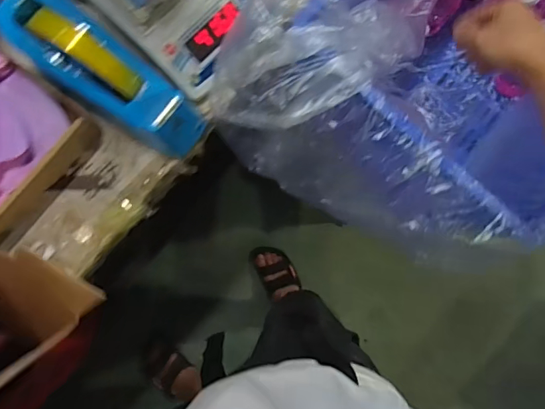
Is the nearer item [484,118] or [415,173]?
[415,173]

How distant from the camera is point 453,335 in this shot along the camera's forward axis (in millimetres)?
1267

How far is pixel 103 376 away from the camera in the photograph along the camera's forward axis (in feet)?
3.75

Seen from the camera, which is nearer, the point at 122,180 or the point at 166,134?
the point at 166,134

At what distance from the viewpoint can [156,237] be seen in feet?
3.80

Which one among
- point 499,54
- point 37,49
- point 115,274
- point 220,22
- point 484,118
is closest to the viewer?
point 499,54

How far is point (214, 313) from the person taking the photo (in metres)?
1.23

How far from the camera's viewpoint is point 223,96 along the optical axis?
0.48 metres

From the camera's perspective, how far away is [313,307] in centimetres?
64.4

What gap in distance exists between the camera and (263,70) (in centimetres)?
42.8

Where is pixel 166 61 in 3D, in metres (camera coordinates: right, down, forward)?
(-0.113, -0.155, 0.481)

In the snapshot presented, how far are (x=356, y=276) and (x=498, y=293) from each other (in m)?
0.38

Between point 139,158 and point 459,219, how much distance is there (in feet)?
1.18

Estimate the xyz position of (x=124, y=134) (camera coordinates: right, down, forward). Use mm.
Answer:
(-168, -81, 519)

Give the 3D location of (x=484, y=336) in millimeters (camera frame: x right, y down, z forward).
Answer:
(582, 357, 1227)

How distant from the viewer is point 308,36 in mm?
422

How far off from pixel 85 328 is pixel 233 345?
0.43 meters

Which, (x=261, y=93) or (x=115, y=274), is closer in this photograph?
(x=261, y=93)

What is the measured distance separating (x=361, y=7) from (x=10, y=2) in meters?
0.33

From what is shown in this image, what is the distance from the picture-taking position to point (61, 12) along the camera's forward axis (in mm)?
429

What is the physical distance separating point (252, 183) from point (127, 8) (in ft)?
2.55

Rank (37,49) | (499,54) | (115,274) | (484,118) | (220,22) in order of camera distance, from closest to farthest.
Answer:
(499,54)
(37,49)
(220,22)
(484,118)
(115,274)
